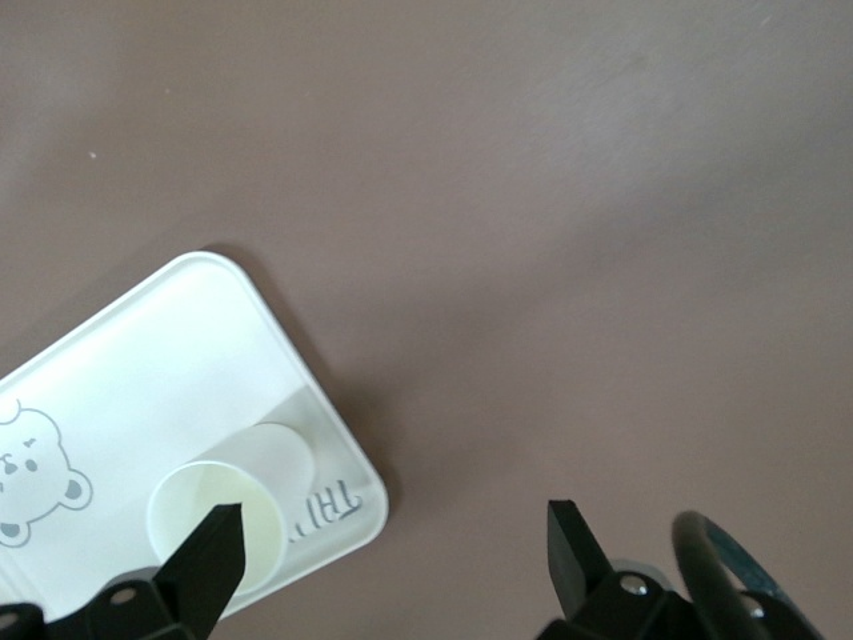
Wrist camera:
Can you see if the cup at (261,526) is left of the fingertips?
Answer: yes
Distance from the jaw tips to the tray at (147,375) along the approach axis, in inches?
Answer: about 7.0 inches
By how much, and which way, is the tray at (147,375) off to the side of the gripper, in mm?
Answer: 174 millimetres to the left
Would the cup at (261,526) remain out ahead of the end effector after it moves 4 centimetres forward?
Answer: yes
